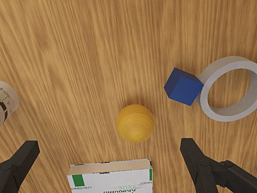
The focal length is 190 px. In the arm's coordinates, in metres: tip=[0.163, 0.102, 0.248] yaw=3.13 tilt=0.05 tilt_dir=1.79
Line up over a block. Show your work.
Block: at (183, 87)
Where the gripper would land: (114, 74)
Gap right in the image ~ 0.090 m
Gap up in the image ~ -0.007 m
Image right, in the arm's axes = (cos(yaw), sin(yaw)) = (cos(3.13), sin(3.13)) = (-1.000, 0.012)
Image up, in the arm's axes = (-sin(yaw), cos(yaw)) = (-0.012, -1.000)
Move = gap right * image right + gap up * image up = 0.090 * (-1.000, 0.012) + (-0.007) * (-0.012, -1.000) = (-0.090, 0.008) m
New position = tip + move = (0.163, 0.102) + (-0.090, 0.008) = (0.073, 0.110) m
Distance to move = sqrt((-0.090)**2 + 0.008**2) = 0.090 m
Lined up to begin with (within 0.02 m)? 0.090 >= 0.02, so no
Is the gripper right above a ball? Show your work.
Ball: at (135, 123)
Where the gripper would land: (114, 74)
Gap right in the image ~ 0.027 m
Gap up in the image ~ -0.052 m
Image right, in the arm's axes = (cos(yaw), sin(yaw)) = (cos(3.13), sin(3.13)) = (-1.000, 0.012)
Image up, in the arm's axes = (-sin(yaw), cos(yaw)) = (-0.012, -1.000)
Move = gap right * image right + gap up * image up = 0.027 * (-1.000, 0.012) + (-0.052) * (-0.012, -1.000) = (-0.026, 0.052) m
New position = tip + move = (0.163, 0.102) + (-0.026, 0.052) = (0.137, 0.154) m
Distance to move = sqrt((-0.026)**2 + 0.052**2) = 0.058 m
Lined up (within 0.02 m)? 0.058 >= 0.02, so no
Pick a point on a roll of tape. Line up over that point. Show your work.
Roll of tape: at (240, 106)
Where the gripper would land: (114, 74)
Gap right in the image ~ 0.195 m
Gap up in the image ~ -0.052 m
Image right, in the arm's axes = (cos(yaw), sin(yaw)) = (cos(3.13), sin(3.13)) = (-1.000, 0.012)
Image up, in the arm's axes = (-sin(yaw), cos(yaw)) = (-0.012, -1.000)
Move = gap right * image right + gap up * image up = 0.195 * (-1.000, 0.012) + (-0.052) * (-0.012, -1.000) = (-0.194, 0.054) m
New position = tip + move = (0.163, 0.102) + (-0.194, 0.054) = (-0.031, 0.156) m
Distance to move = sqrt((-0.194)**2 + 0.054**2) = 0.201 m
Lined up to begin with (within 0.02 m)? 0.201 >= 0.02, so no
